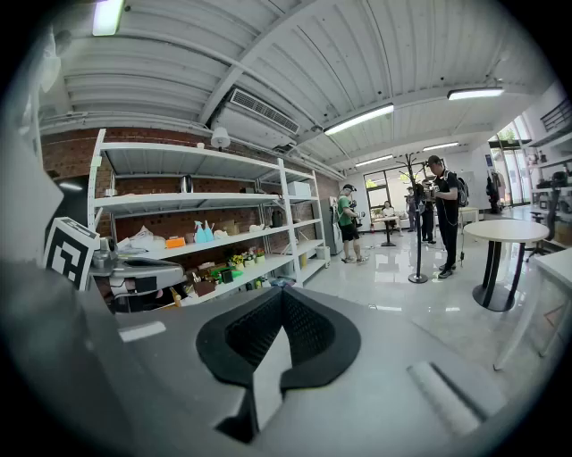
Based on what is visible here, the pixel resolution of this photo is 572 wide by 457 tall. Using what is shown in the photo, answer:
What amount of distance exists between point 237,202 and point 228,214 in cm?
39.8

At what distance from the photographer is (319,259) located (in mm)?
2682

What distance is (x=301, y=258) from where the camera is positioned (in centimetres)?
236.4

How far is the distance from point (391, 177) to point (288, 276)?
5.354 metres

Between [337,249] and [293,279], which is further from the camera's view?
[337,249]

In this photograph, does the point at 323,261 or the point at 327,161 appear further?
the point at 327,161

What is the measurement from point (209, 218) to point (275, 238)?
1.228m

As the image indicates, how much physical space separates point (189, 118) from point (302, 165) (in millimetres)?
2777

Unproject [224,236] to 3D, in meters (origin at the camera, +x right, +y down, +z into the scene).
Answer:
(-0.557, 0.084, 1.184)

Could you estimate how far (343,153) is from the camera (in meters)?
3.706

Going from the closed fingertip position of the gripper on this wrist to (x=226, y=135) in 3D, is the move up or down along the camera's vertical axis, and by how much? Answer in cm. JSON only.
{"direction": "up", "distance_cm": 105.4}

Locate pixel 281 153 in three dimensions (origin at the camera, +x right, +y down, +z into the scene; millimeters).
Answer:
(-88, -1570, 2622)

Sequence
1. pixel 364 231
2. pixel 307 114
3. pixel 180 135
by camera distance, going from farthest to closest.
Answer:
pixel 364 231, pixel 307 114, pixel 180 135

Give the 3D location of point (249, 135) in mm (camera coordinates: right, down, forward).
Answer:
(-558, -1462, 1853)

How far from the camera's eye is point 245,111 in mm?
1420

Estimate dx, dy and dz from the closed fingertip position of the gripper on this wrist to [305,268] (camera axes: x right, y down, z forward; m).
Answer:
(0.360, 0.665, 2.222)

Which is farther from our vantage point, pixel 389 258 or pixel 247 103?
pixel 389 258

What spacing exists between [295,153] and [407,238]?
3939 millimetres

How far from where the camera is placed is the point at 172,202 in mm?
912

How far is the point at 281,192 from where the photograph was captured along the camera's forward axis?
2.587 metres

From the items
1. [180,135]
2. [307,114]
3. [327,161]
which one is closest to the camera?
[180,135]

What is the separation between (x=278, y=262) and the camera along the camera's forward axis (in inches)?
63.30

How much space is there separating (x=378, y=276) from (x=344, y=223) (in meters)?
1.137

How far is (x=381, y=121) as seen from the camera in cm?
206.9

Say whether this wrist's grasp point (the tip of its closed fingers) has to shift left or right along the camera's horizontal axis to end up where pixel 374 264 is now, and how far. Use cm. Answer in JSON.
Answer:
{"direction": "right", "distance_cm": 168.8}

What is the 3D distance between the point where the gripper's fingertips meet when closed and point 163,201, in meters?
1.179

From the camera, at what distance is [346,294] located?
62.32 inches
